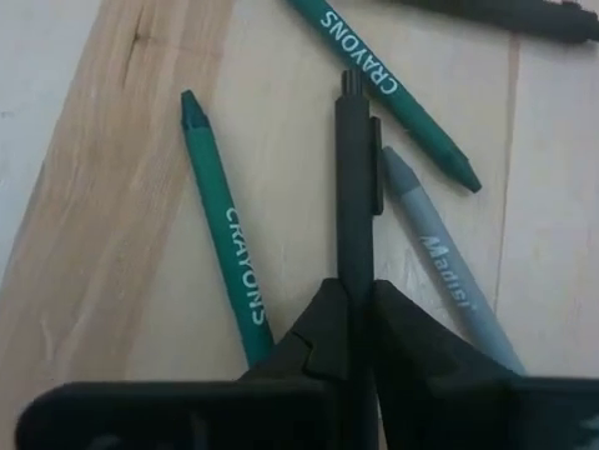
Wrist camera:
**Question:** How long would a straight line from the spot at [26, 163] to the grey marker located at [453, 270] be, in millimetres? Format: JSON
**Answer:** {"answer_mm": 120}

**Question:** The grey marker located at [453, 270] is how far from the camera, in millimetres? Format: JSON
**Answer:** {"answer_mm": 112}

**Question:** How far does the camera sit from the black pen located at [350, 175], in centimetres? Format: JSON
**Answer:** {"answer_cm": 11.2}

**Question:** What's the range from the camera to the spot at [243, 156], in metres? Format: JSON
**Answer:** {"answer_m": 0.117}

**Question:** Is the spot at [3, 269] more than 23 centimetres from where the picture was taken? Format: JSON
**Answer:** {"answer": false}

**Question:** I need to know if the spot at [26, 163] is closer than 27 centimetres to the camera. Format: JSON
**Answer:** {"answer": true}

